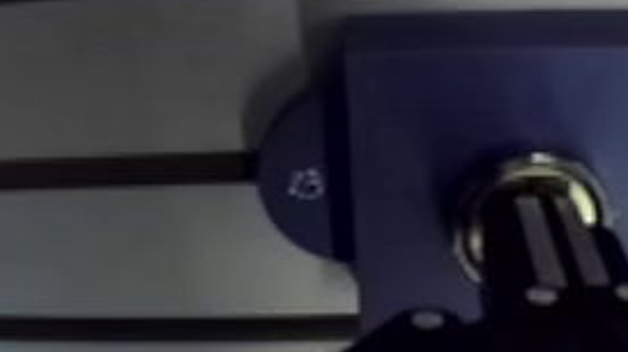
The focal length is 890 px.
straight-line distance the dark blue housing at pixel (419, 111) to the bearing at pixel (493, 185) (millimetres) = 21
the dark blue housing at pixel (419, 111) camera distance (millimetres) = 178
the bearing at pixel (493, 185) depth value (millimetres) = 177
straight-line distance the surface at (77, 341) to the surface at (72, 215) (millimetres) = 44
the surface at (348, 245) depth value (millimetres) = 201
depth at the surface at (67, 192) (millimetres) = 221
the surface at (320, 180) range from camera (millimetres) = 204
